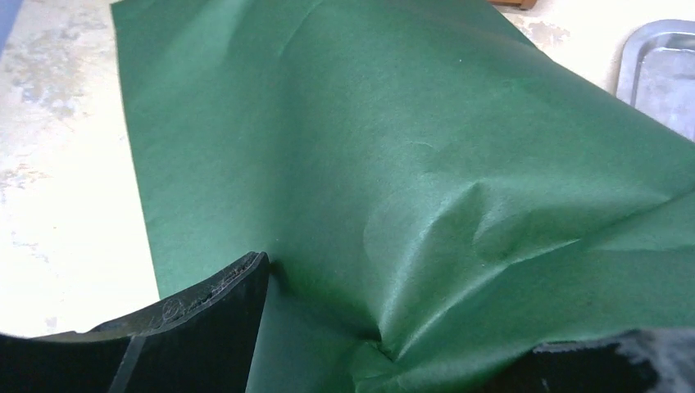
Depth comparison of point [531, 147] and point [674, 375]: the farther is point [531, 147].
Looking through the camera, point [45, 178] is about 363 millimetres away.
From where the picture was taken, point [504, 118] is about 174 millimetres away.
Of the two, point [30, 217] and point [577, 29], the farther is point [30, 217].
